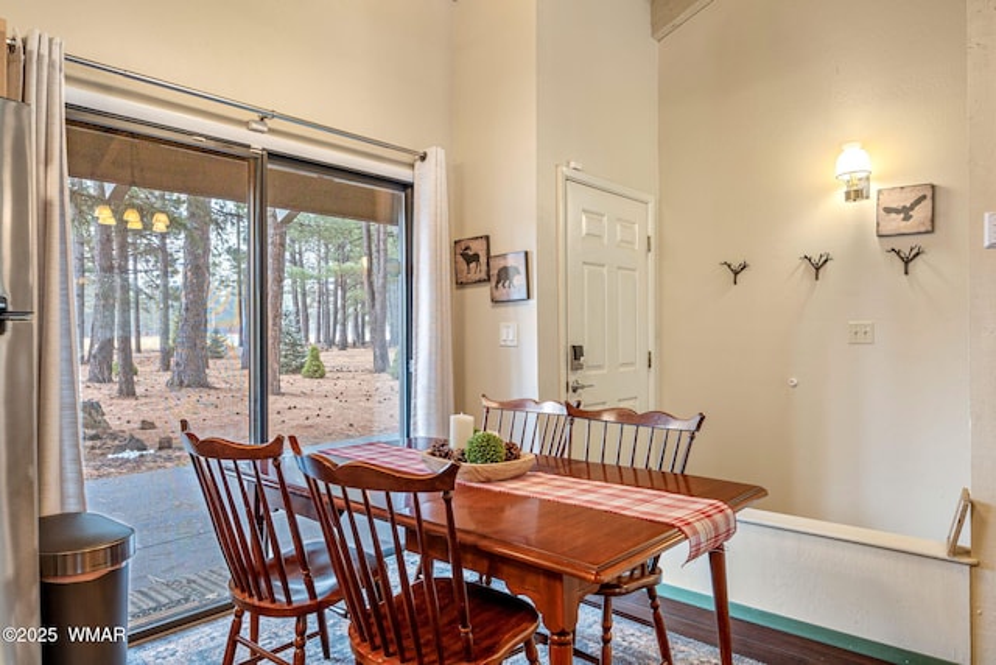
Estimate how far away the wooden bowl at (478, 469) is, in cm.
179.5
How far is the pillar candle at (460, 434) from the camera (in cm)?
191.8
